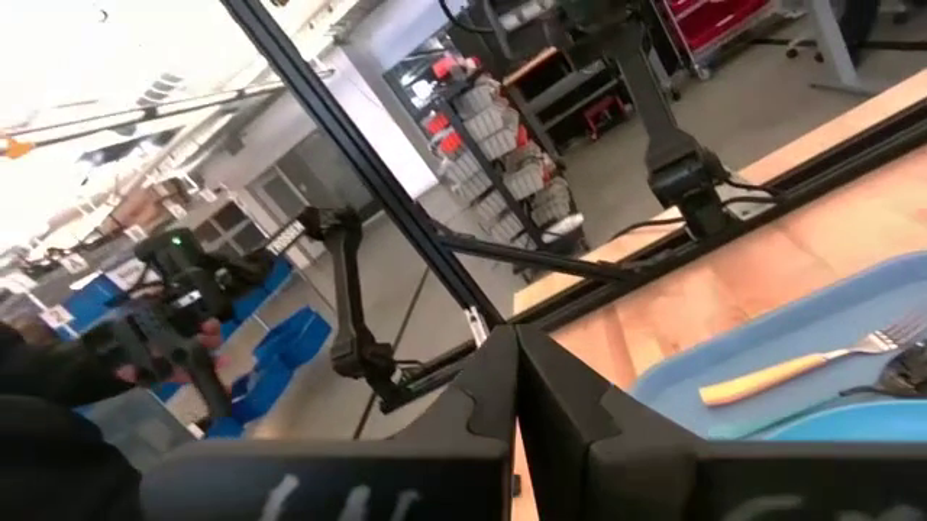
**Question:** lateral offset of the plate at 879,420 from the gripper fingers?
**Answer:** Right: 30.4 centimeters.

**Question:** Is it an upward or downward move in the gripper's image to point at the plate at 879,420?
**Answer:** Down.

